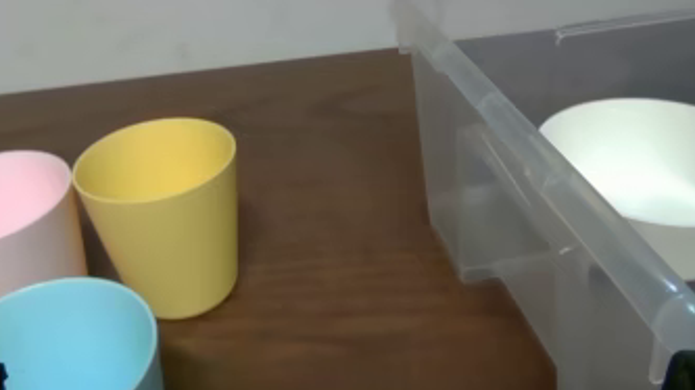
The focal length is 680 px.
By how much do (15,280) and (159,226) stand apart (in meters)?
0.065

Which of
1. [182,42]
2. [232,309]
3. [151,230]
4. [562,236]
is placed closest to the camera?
[562,236]

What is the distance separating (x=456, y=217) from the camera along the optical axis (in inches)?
13.83

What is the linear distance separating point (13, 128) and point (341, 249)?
0.306 m

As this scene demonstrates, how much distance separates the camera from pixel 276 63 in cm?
59.5

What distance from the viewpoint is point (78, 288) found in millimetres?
246

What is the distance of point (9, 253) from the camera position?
279mm

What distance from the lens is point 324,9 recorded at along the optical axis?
1.920 ft

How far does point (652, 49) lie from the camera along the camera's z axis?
38.8cm

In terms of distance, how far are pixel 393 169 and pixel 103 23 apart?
0.297 metres

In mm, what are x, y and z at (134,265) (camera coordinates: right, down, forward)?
(-100, 33, 316)

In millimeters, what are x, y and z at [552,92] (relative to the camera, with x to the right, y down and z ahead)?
(115, -58, 386)

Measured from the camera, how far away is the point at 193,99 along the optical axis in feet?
1.788

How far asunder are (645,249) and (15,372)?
0.219 meters

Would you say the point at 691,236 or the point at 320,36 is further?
the point at 320,36

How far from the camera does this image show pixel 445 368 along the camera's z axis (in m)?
0.312

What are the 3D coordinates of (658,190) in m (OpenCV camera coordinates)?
(0.172, -0.003, 0.383)

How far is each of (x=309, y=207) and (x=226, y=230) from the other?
9.7 centimetres

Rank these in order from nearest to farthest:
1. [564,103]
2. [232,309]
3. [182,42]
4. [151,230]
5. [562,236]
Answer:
[562,236]
[151,230]
[232,309]
[564,103]
[182,42]

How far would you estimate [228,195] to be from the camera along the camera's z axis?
319mm

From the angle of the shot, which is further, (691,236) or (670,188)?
(670,188)

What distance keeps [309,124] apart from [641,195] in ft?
0.757

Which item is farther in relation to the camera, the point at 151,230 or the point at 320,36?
the point at 320,36
